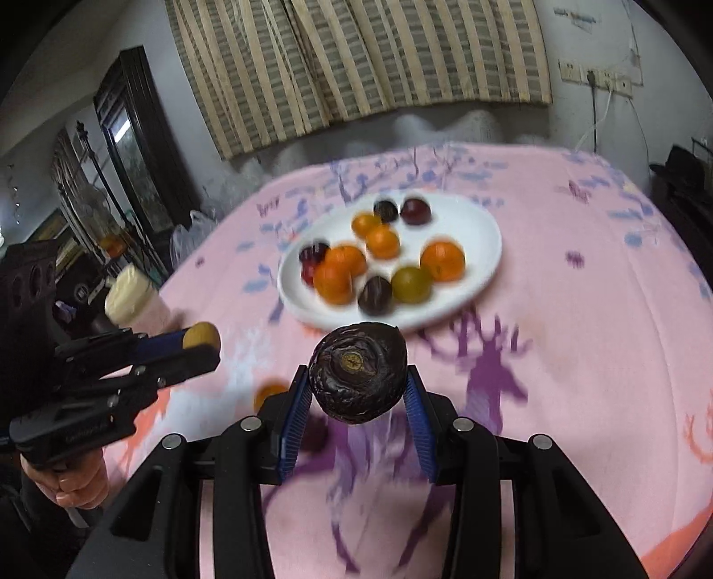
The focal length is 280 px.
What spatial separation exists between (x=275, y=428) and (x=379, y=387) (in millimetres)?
40

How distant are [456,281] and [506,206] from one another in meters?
0.18

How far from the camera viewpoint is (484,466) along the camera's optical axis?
0.05 meters

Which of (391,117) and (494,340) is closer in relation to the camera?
(494,340)

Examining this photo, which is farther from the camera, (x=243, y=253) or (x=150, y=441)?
(x=243, y=253)

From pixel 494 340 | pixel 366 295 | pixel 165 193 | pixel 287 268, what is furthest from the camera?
pixel 165 193

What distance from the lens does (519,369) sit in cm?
17.9

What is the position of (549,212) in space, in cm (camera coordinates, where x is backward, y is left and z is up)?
(-29.5, -26.3, 12.5)

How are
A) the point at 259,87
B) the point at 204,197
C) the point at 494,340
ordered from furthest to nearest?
the point at 204,197 > the point at 259,87 > the point at 494,340

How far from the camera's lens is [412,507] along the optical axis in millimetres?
138

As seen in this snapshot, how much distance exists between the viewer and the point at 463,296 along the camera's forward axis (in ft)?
0.67

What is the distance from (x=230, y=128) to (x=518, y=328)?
1330 mm

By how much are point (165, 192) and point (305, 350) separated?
5.013ft

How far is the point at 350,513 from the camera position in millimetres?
144

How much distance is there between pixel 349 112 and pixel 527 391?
35.76 inches

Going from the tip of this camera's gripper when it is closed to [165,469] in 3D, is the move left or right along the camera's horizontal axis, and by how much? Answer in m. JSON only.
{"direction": "left", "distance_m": 0.049}

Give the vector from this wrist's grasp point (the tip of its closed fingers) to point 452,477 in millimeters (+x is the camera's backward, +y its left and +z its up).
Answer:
(70, -24, -10)

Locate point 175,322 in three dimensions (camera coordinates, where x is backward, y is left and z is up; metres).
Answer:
(-0.352, 0.280, -0.029)

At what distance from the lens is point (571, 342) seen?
0.569ft

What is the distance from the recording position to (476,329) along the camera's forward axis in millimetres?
217

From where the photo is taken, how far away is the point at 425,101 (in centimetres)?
69.5

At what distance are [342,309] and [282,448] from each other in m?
0.20

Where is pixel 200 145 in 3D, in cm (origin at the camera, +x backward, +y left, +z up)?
(-112.2, 85.1, 85.2)

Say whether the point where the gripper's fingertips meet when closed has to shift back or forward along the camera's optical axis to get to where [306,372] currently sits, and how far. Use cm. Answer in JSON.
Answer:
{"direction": "back", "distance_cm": 2.3}

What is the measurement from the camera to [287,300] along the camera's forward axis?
26.3 centimetres

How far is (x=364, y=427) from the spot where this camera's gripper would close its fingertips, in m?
0.08

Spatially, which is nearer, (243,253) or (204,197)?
(243,253)
